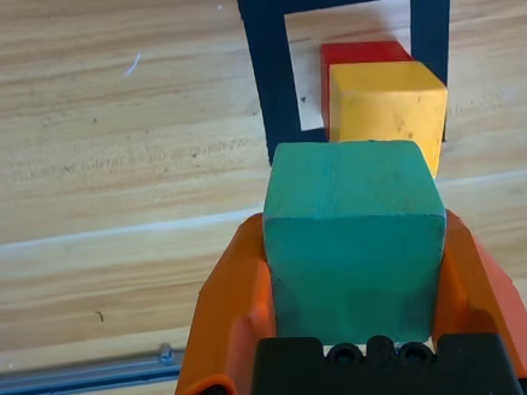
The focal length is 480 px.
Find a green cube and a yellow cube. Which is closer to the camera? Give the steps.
Green cube: at (353, 242), depth ≈ 11.2 cm
Yellow cube: at (389, 111), depth ≈ 17.7 cm
Compare the depths: 11.2 < 17.7
Closer: green cube
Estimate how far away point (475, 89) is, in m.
0.260
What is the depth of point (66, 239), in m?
0.292
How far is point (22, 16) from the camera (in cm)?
22.1
